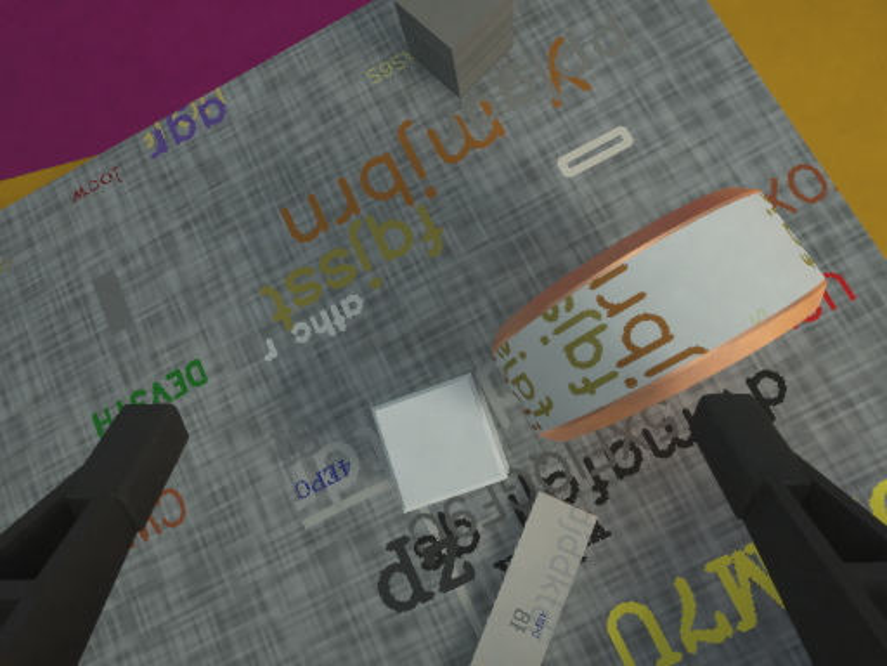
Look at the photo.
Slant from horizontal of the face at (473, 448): 0°
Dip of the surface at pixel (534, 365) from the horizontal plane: 55°
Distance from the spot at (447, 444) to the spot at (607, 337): 7cm
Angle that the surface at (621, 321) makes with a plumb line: 69°
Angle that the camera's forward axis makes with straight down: 11°
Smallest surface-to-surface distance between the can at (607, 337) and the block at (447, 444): 1cm
